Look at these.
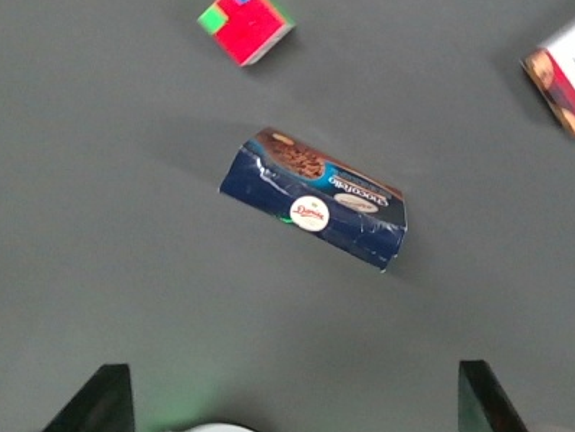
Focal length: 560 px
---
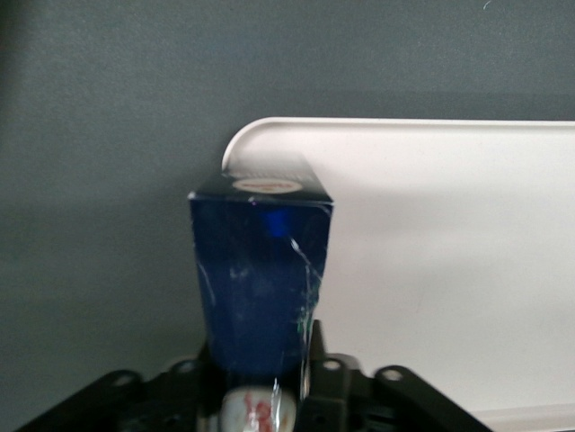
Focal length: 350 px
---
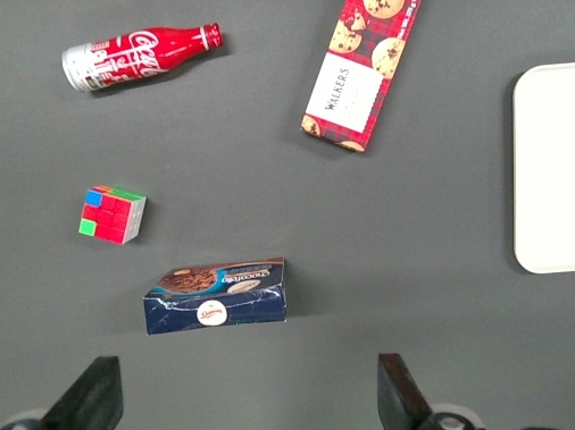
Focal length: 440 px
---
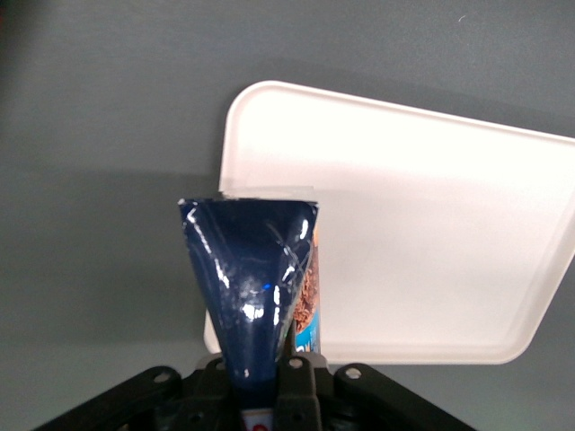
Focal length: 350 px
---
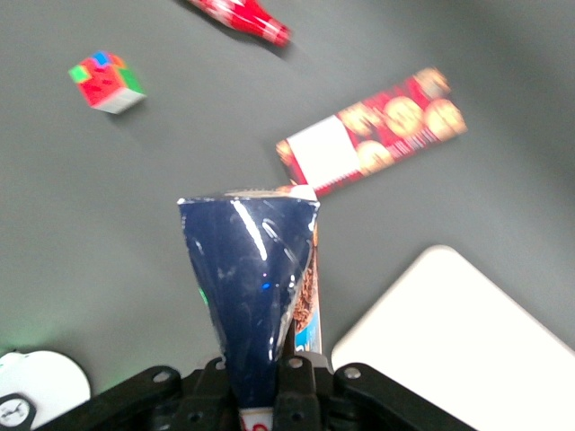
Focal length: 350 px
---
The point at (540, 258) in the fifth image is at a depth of 0.442 m.
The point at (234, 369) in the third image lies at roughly 0.576 m from the camera.
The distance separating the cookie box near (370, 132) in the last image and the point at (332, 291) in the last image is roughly 0.219 m.
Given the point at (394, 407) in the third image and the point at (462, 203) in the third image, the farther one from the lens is the point at (462, 203) in the third image.
